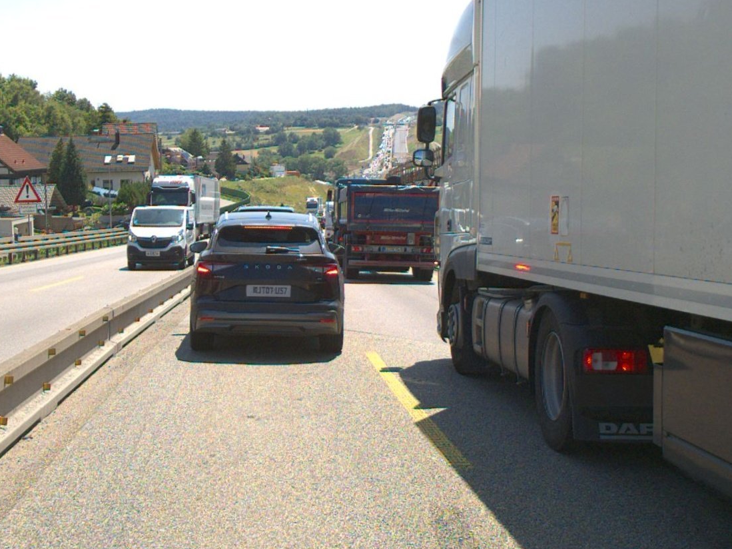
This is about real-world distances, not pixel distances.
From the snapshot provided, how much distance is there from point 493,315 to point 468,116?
2.09 metres

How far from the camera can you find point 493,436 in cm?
794

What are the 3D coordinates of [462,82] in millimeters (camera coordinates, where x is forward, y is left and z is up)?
(11399, -1018, 1924)

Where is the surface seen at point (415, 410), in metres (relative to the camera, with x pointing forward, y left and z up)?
(9.09, -0.41, -1.07)

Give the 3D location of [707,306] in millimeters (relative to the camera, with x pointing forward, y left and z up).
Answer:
(5208, -1590, -138)

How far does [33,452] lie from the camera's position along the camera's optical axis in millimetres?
6954

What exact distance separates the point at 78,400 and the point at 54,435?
1.56 meters

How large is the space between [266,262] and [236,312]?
0.62 m

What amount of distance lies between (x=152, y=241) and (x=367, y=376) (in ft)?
80.6

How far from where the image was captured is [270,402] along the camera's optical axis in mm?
9121

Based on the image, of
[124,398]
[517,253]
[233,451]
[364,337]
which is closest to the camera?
[233,451]

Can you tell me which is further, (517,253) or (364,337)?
(364,337)

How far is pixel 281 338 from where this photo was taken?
12.3m

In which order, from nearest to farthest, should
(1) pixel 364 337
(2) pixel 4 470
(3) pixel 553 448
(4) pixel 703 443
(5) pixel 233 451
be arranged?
(4) pixel 703 443 < (2) pixel 4 470 < (5) pixel 233 451 < (3) pixel 553 448 < (1) pixel 364 337

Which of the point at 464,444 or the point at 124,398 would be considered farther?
the point at 124,398

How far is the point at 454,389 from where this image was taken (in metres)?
10.2

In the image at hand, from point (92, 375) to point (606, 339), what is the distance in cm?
547

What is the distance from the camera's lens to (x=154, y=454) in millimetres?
6980

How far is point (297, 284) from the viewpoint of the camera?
11838 millimetres

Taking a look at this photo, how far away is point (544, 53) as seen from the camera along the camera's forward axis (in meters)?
7.86

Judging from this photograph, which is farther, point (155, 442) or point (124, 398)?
point (124, 398)

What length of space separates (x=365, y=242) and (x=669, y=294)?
24.1m

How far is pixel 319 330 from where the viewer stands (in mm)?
11848
